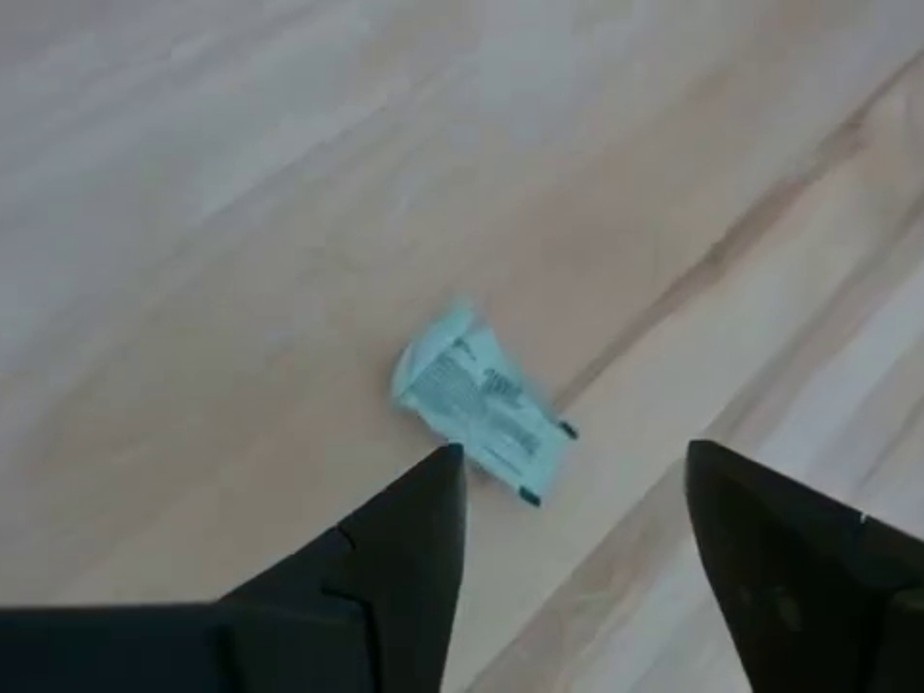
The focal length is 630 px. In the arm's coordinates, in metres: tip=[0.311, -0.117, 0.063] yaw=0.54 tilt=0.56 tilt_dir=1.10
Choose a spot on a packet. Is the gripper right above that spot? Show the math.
Packet: at (480, 401)
Where the gripper would land: (434, 410)
Gap right in the image ≈ 0.014 m
Gap up in the image ≈ 0.001 m
Image right, in the arm's axes = (cos(yaw), sin(yaw)) = (cos(0.54), sin(0.54)) = (0.858, 0.514)
Image up, in the arm's axes = (-sin(yaw), cos(yaw)) = (-0.514, 0.858)
Move = gap right · image right + gap up · image up = 0.014 · (0.858, 0.514) + 0.001 · (-0.514, 0.858) = (0.011, 0.008) m
New position = tip + move = (0.311, -0.117) + (0.011, 0.008) = (0.322, -0.109) m
Length of the move = √(0.011² + 0.008²) = 0.014 m
Lined up (within 0.02 m)? 0.014 < 0.02, so yes
